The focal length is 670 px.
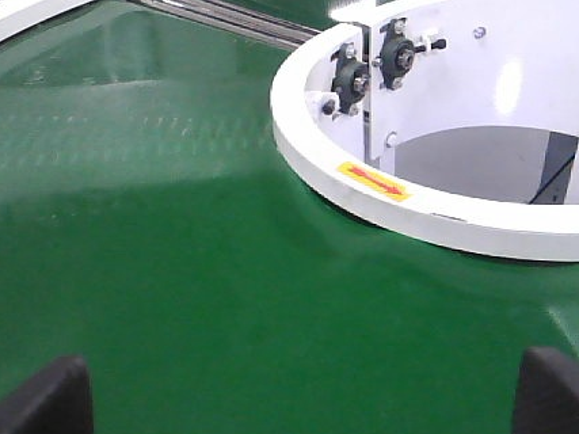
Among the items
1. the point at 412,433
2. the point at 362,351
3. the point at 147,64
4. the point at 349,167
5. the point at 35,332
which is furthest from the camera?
the point at 147,64

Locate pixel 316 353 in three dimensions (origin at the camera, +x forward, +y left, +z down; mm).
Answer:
(507, -20, 104)

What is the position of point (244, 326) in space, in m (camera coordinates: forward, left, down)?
(0.535, 0.036, 0.088)

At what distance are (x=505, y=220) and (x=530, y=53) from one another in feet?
1.89

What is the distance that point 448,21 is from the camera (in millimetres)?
1024

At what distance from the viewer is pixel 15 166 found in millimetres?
760

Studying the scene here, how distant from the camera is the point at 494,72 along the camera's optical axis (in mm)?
1064

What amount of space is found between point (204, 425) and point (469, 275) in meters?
0.25

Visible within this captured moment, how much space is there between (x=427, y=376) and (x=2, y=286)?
14.69 inches

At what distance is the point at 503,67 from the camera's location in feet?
3.47

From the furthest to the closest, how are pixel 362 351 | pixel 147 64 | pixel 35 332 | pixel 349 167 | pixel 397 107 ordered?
pixel 397 107
pixel 147 64
pixel 349 167
pixel 35 332
pixel 362 351

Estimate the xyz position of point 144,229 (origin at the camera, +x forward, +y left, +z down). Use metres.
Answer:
(0.649, 0.140, 0.013)

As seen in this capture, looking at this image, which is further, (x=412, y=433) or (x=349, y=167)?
(x=349, y=167)

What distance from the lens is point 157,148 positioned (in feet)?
2.54

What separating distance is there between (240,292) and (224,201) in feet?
0.45

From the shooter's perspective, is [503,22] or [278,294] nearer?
[278,294]

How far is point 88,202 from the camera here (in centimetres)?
69.2

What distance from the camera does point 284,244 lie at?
0.62 metres

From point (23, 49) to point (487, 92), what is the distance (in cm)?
73.0

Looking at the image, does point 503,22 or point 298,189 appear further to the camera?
point 503,22

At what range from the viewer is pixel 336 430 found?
1.479 feet

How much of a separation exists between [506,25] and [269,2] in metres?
0.40

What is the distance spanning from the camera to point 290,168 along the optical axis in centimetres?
71.8
